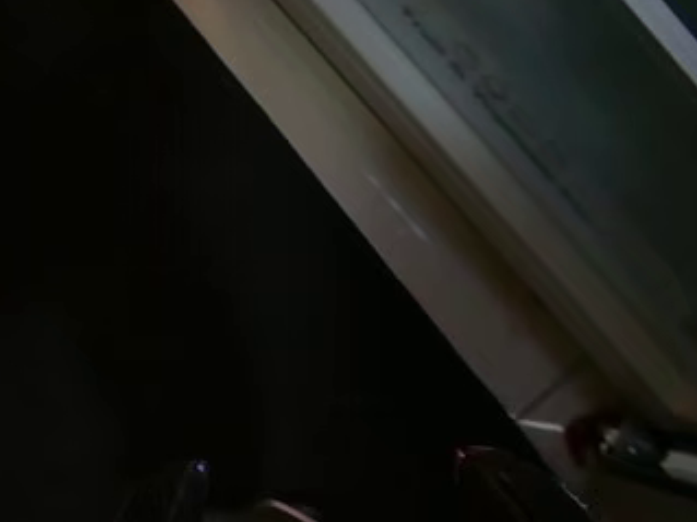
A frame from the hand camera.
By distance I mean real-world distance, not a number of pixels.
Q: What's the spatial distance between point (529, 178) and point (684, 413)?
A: I get 20.4 cm.
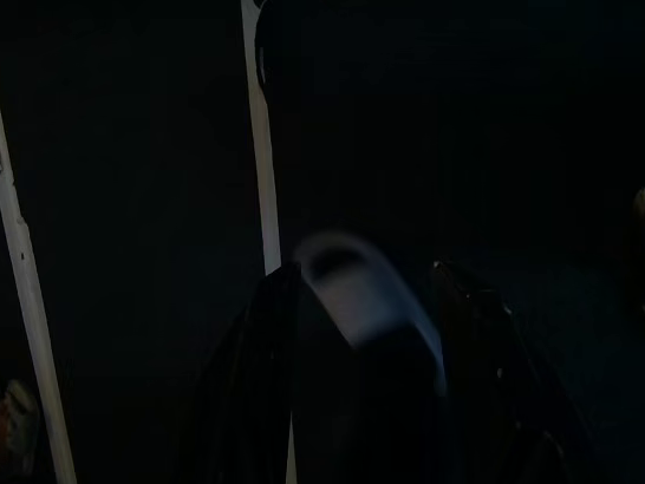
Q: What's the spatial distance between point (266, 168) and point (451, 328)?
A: I get 55.5 cm.
